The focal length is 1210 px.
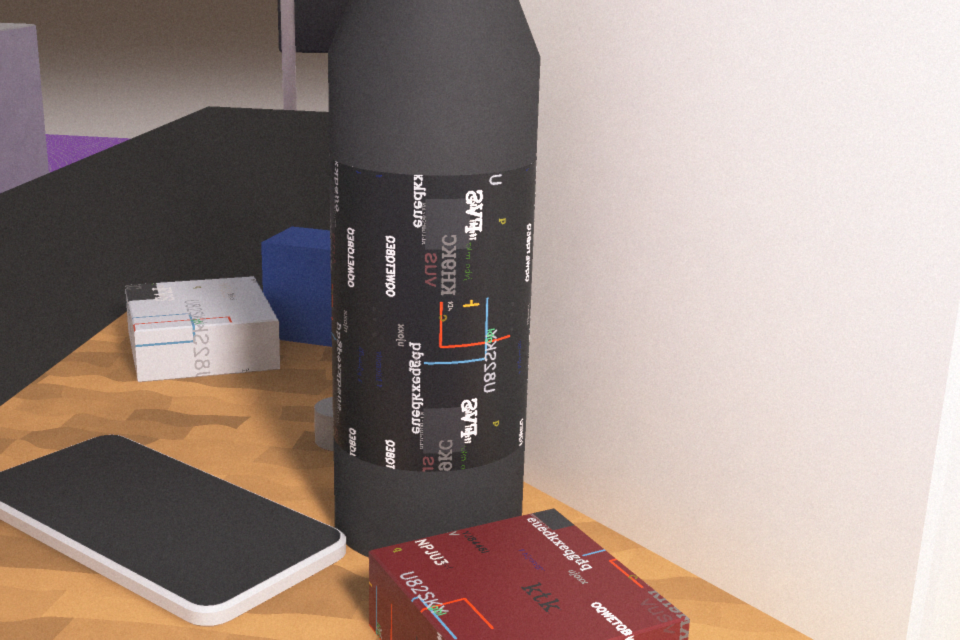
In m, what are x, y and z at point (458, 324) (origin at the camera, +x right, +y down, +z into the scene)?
(-0.008, 0.002, 0.427)

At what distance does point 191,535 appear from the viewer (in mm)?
458

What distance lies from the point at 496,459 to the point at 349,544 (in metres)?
0.068

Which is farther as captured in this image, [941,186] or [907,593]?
[907,593]

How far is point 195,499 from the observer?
486mm

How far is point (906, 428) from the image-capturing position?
14.68 inches

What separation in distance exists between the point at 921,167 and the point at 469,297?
0.155m

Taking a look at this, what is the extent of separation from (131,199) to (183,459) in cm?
52.9

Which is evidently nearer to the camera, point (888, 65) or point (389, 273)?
point (888, 65)

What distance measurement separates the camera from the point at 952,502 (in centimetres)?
37.5

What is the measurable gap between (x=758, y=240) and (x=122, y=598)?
0.255 metres

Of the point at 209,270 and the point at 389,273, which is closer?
the point at 389,273

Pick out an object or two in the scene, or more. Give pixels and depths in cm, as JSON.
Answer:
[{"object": "box", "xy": [201, 328], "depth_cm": 62.7}]

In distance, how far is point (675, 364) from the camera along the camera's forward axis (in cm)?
44.4

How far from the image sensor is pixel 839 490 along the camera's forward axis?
0.397m

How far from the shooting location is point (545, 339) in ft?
1.637

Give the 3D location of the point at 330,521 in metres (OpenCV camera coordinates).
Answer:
(-0.060, 0.081, 0.489)

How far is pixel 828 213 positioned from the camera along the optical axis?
1.249 ft
